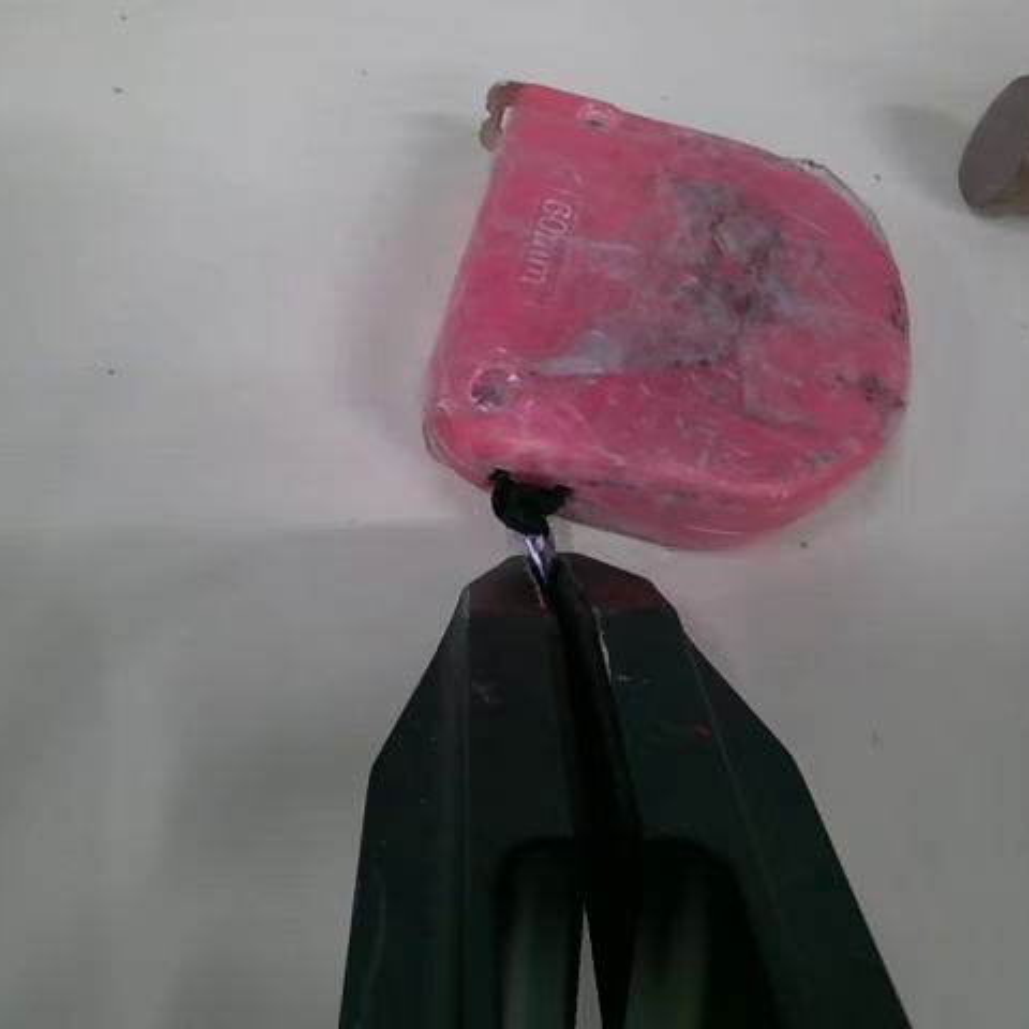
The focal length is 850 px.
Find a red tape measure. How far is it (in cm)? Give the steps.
Pixel: (678, 395)
Endpoints: (458, 276), (905, 398)
Span in the image = sqrt((905 - 458)^2 + (398 - 276)^2) = 463 px
True span: about 5.3 cm
Distance = focal length * true span / span in the image = 850 * 5.3 / 463 = 9.7 cm
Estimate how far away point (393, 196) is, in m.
0.115
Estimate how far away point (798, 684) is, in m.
0.095
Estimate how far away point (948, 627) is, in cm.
10.1
